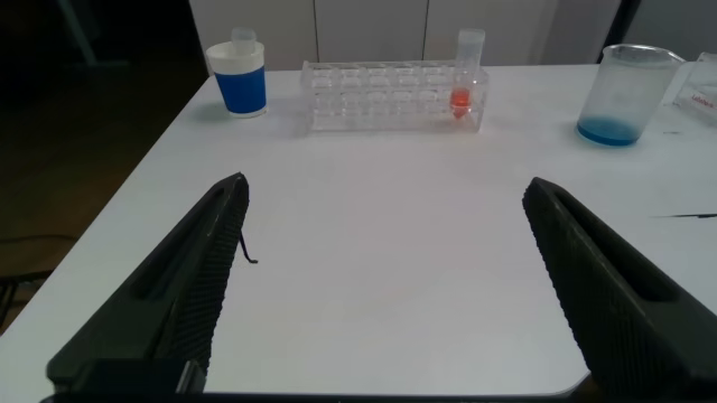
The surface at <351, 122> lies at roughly 0.487 m from the camera.
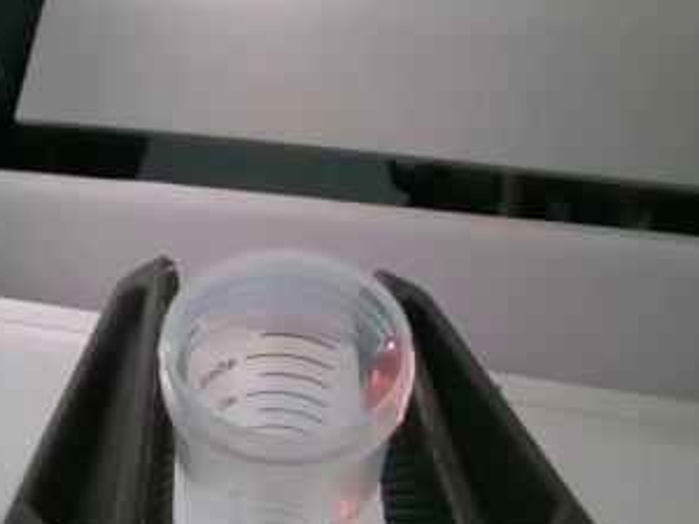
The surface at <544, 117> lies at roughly 1.488 m from the camera.
